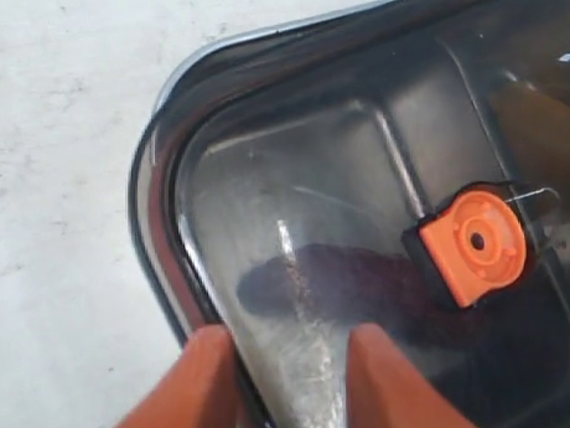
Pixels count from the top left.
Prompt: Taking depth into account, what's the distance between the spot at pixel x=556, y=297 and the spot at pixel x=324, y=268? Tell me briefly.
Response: Looks like 8.7 centimetres.

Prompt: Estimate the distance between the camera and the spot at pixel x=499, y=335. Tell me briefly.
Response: Roughly 24.4 centimetres from the viewpoint.

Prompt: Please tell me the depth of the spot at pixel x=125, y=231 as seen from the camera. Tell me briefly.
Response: Depth: 21.9 centimetres.

